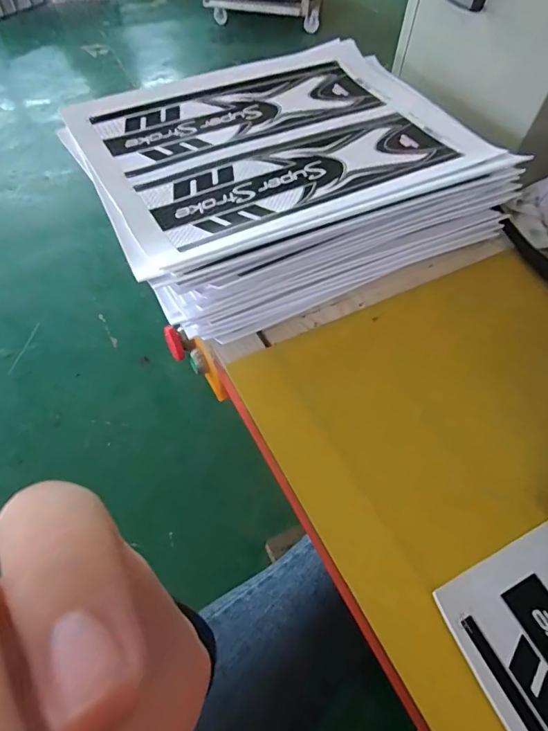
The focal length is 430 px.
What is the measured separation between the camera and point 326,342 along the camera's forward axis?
1.226 feet

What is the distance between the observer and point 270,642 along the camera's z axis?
1.447 feet

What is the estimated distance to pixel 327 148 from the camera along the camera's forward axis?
38.5 cm

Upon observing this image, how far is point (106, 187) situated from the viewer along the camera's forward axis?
0.339 meters

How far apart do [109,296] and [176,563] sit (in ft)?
2.784

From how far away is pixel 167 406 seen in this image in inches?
48.91

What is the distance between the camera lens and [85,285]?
1.440m

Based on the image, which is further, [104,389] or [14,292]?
[14,292]

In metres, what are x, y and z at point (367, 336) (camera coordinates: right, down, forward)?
(0.082, -0.025, 0.380)

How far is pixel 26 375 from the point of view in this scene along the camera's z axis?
1302mm

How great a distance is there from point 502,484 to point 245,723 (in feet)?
1.127

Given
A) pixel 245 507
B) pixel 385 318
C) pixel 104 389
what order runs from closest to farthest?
1. pixel 385 318
2. pixel 245 507
3. pixel 104 389

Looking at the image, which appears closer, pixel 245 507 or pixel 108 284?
pixel 245 507

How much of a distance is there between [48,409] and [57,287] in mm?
452

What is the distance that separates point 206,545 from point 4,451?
59.7cm

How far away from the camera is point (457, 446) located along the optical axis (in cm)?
33.1

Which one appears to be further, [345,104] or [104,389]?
[104,389]

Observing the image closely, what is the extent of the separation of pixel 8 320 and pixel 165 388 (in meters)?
0.587

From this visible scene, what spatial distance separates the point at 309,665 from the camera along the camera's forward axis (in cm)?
45.8

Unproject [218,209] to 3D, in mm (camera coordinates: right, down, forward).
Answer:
(-43, -119, 332)

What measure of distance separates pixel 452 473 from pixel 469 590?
0.081 meters

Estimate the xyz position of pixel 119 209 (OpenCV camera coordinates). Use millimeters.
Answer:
(-114, -115, 321)

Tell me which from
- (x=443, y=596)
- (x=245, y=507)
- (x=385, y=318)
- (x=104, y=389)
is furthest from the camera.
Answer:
(x=104, y=389)
